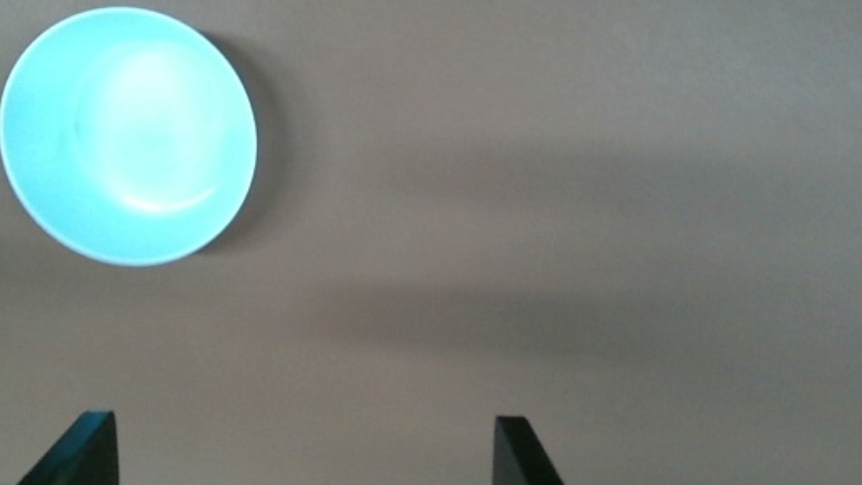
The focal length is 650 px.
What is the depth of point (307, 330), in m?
0.360
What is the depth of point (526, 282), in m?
0.355
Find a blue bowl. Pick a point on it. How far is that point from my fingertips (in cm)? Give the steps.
Where the fingertips would meet: pixel (311, 430), depth ≈ 16.4 cm
Blue bowl: pixel (125, 117), depth ≈ 33.4 cm
Forward = object depth - fingertip depth = 33.4 - 16.4 = 17.0 cm
Right of the fingertips ≈ -10.8 cm
Down from the fingertips ≈ -10.0 cm
Straight-line distance = √(forward² + right² + down²) = √(17.0² + (-10.8)² + (-10.0)²) = 22.5 cm
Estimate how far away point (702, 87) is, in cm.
33.5
